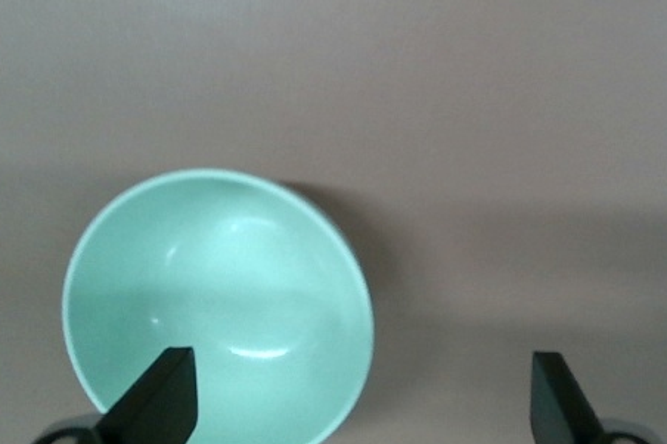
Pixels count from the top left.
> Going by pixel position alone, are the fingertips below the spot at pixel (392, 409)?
no
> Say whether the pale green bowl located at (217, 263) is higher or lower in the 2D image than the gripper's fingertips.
higher
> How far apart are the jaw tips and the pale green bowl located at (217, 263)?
roughly 16 cm
